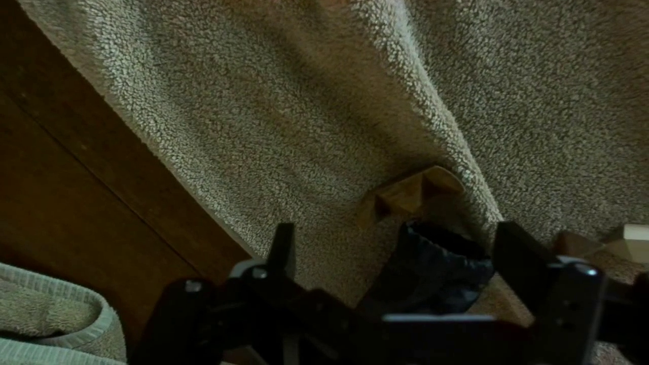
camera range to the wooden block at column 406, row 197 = 25.3 cm
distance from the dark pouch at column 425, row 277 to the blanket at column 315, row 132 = 12.2 cm
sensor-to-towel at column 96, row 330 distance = 31.0 cm
